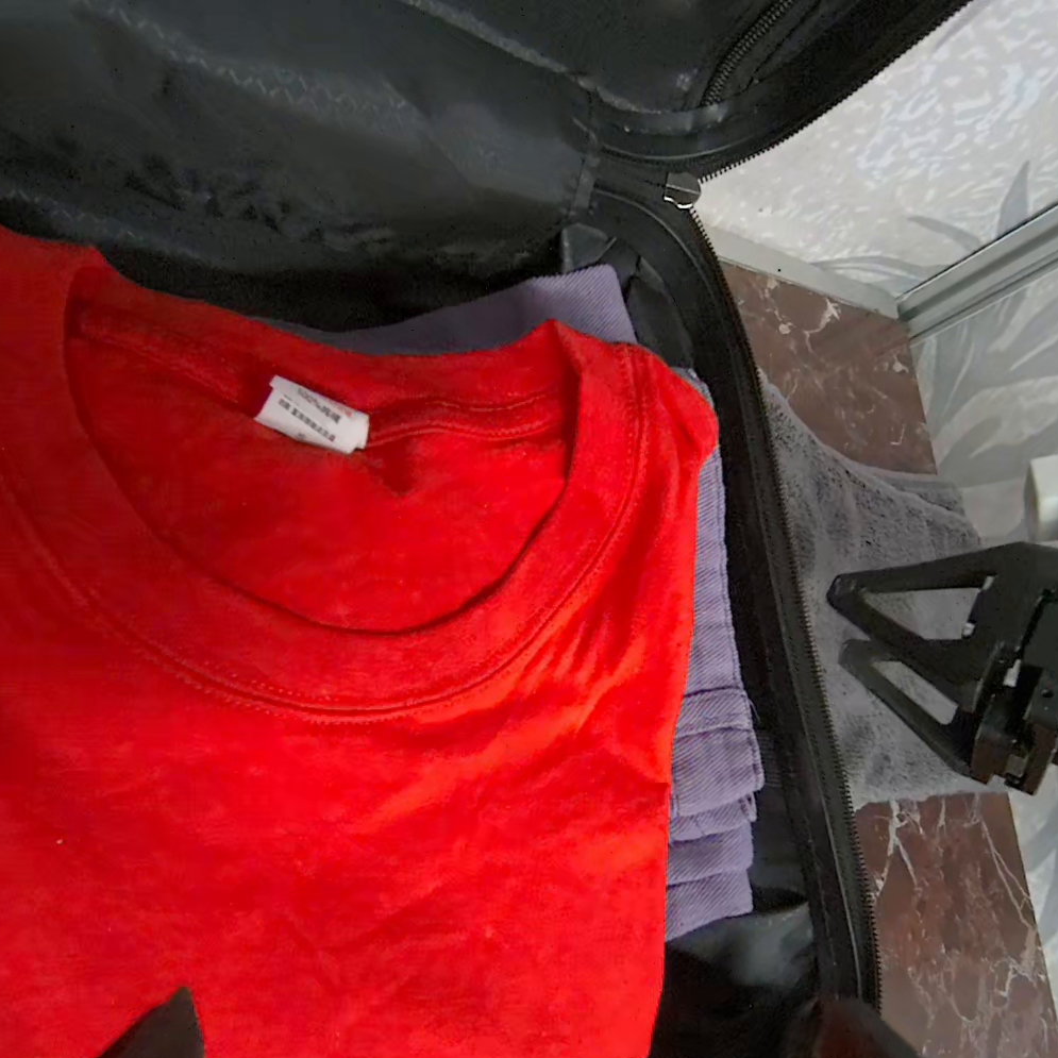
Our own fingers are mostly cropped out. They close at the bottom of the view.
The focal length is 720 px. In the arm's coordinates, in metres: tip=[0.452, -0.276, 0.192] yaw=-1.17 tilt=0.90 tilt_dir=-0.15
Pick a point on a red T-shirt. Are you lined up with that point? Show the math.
Red T-shirt: pixel (131, 698)
Spot straight below the gripper: (272, 954)
Offset right in the picture ≈ -0.039 m
Offset up in the picture ≈ 0.054 m
Picture right, in the arm's axes = (cos(yaw), sin(yaw)) = (cos(-1.17), sin(-1.17)) = (0.390, -0.921)
Picture up, in the arm's axes = (-sin(yaw), cos(yaw)) = (0.921, 0.390)
Move = offset right * picture right + offset up * picture up = -0.039 * (0.390, -0.921) + 0.054 * (0.921, 0.390) = (0.035, 0.057) m
Target = tip + move = (0.452, -0.276) + (0.035, 0.057) = (0.487, -0.219) m
Length of the move = sqrt(0.035^2 + 0.057^2) = 0.067 m
Lined up (within 0.02 m)? 0.067 >= 0.02, so no
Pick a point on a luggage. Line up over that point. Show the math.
Luggage: pixel (330, 166)
Spot straight below the gripper: (272, 954)
Offset right in the picture ≈ -0.005 m, after correcting for the viewing angle (in raw pixels, the point is right of the landing spot)
Offset up in the picture ≈ 0.207 m
Picture right, in the arm's axes = (cos(yaw), sin(yaw)) = (cos(-1.17), sin(-1.17)) = (0.390, -0.921)
Picture up, in the arm's axes = (-sin(yaw), cos(yaw)) = (0.921, 0.390)
Move = offset right * picture right + offset up * picture up = -0.005 * (0.390, -0.921) + 0.207 * (0.921, 0.390) = (0.189, 0.085) m
Target = tip + move = (0.452, -0.276) + (0.189, 0.085) = (0.641, -0.191) m
Length of the move = sqrt(0.189^2 + 0.085^2) = 0.207 m
Lined up before moving (within 0.02 m)? 0.207 >= 0.02, so no
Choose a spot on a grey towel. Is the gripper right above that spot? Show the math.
Grey towel: pixel (868, 516)
Spot straight below the gripper: (272, 954)
Offset right in the picture ≈ 0.363 m
Offset up in the picture ≈ 0.208 m
Picture right, in the arm's axes = (cos(yaw), sin(yaw)) = (cos(-1.17), sin(-1.17)) = (0.390, -0.921)
Picture up, in the arm's axes = (-sin(yaw), cos(yaw)) = (0.921, 0.390)
Move = offset right * picture right + offset up * picture up = 0.363 * (0.390, -0.921) + 0.208 * (0.921, 0.390) = (0.333, -0.253) m
Target = tip + move = (0.452, -0.276) + (0.333, -0.253) = (0.785, -0.529) m
Length of the move = sqrt(0.333^2 + (-0.253)^2) = 0.418 m
Lined up (within 0.02 m)? 0.418 >= 0.02, so no
